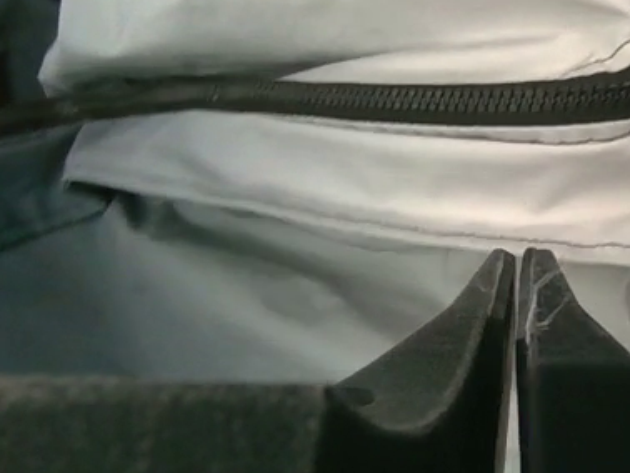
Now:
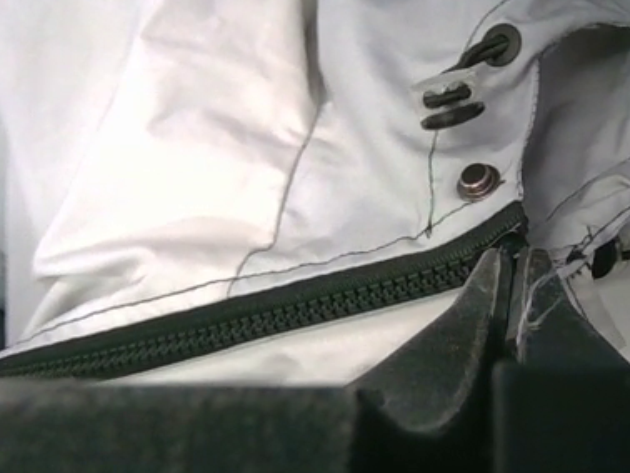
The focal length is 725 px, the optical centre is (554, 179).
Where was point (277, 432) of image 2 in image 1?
on the gripper
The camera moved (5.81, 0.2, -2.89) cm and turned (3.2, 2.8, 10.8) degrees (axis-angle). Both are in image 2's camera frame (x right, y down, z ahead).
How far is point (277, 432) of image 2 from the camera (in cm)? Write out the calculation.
Same point in image 1: it moves with the camera, so can't triangulate
Estimated depth ~ 3.2 cm
